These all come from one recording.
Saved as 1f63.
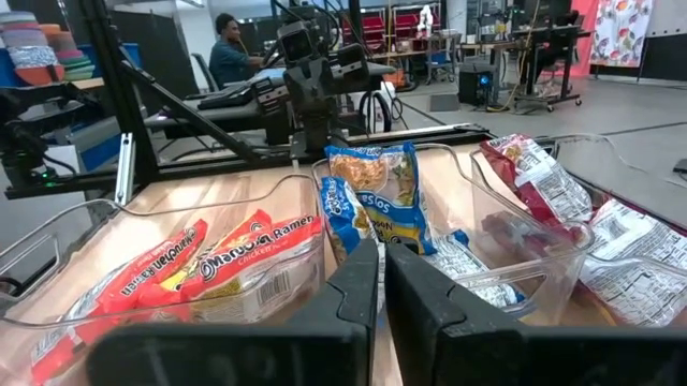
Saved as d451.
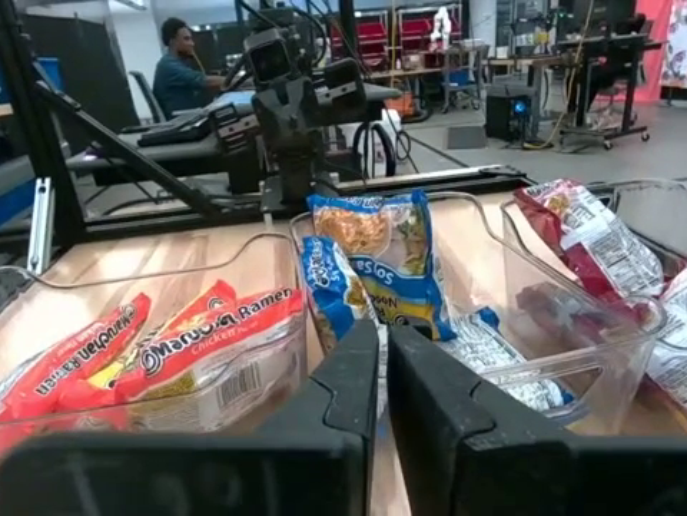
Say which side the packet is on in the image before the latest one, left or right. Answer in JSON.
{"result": "right"}

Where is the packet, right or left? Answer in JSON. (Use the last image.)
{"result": "right"}

